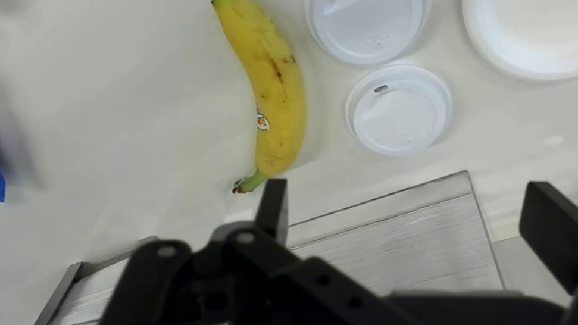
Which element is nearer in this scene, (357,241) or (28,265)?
(357,241)

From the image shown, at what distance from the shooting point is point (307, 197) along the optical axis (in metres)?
0.436

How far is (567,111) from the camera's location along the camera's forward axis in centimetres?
34.4

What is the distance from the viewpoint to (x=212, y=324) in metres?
0.118

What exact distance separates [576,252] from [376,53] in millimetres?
227

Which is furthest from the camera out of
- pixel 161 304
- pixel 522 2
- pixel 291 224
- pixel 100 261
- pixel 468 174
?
pixel 100 261

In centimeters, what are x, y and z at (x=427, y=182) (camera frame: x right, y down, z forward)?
(13.2, 1.9, 40.8)

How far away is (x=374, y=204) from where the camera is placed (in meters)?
0.427

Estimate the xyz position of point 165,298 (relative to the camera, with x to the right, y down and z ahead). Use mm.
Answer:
(-25, 28, 93)

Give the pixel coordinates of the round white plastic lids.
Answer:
(367, 9)

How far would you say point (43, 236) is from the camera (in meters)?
0.514

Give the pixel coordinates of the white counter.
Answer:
[140, 72]

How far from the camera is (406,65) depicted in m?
0.337

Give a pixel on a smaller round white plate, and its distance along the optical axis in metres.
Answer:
[577, 0], 0.289 metres

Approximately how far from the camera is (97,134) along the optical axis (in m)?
0.414

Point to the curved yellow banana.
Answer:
(277, 84)

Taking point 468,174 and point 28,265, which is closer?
point 468,174

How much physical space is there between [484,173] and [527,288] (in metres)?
0.115

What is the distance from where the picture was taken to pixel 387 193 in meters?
0.422

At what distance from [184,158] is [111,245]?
0.554ft

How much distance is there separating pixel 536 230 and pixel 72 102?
37.7 centimetres
